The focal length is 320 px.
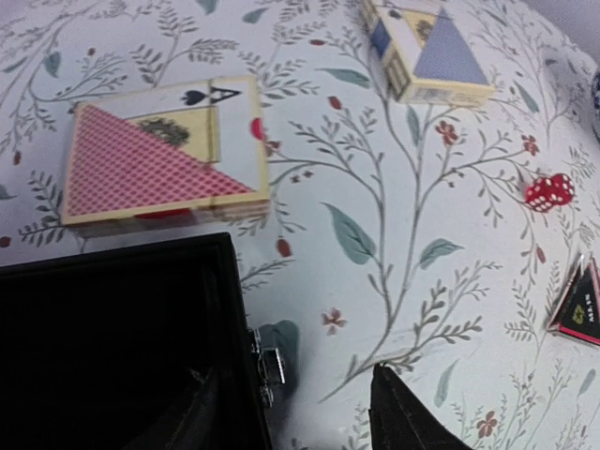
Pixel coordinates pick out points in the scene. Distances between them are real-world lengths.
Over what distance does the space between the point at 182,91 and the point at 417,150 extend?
123 millimetres

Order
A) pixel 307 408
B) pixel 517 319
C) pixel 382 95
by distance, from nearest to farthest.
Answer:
1. pixel 307 408
2. pixel 517 319
3. pixel 382 95

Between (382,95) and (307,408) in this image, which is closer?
(307,408)

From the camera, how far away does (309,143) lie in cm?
15.4

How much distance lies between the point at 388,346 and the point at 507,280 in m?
0.078

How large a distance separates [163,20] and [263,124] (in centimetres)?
11.6

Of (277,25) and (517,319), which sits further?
(277,25)

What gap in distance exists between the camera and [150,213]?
0.116 meters

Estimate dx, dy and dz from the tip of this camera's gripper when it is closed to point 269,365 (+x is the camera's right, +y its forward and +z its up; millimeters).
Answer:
(-11, 24, -5)

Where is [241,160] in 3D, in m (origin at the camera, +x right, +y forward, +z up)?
(-0.022, 0.125, 0.024)

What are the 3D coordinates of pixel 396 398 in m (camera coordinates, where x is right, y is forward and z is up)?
(0.025, 0.071, -0.046)

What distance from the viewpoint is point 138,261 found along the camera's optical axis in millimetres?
99

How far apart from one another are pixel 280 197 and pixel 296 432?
104 mm

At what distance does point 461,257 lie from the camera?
5.73 inches

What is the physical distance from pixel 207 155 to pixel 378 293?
0.306 feet

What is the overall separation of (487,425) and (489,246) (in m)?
0.095

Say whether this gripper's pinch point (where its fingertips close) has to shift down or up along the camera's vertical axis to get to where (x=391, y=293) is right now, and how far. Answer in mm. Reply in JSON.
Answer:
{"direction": "up", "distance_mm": 19}

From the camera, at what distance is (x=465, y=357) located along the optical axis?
5.12 inches

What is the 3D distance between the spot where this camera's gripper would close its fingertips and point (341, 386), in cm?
3.8

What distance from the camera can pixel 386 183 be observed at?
153 millimetres

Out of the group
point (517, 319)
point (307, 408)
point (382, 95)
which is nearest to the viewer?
point (307, 408)

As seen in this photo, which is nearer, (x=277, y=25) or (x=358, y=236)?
(x=358, y=236)

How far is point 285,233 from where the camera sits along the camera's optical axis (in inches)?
5.48

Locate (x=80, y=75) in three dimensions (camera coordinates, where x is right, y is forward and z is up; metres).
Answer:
(-0.136, 0.155, 0.091)

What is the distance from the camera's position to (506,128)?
17.9cm

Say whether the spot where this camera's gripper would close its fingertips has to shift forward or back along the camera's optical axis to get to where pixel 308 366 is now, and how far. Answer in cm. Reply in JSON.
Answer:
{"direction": "forward", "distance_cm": 2.9}

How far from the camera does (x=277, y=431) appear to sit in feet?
0.369
